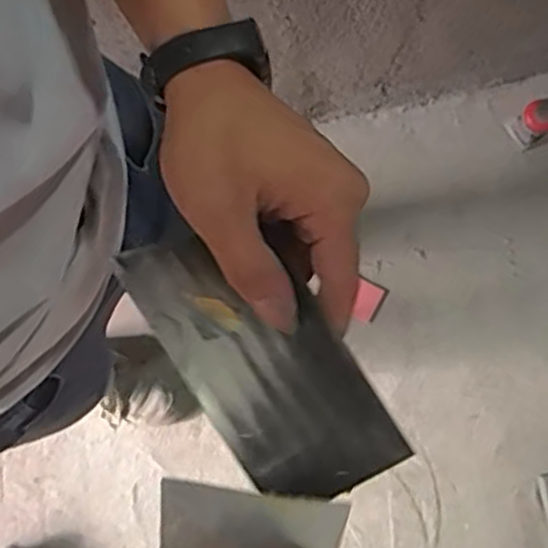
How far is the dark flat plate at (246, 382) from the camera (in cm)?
31.4
